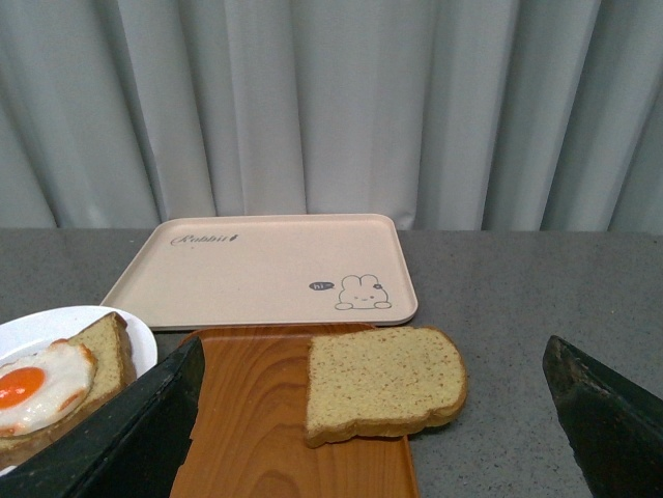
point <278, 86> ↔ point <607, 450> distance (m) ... 0.56
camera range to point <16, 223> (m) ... 0.69
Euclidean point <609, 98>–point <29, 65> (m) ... 0.79
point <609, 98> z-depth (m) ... 0.57
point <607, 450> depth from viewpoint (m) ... 0.08
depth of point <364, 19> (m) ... 0.52
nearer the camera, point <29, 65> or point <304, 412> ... point <304, 412>
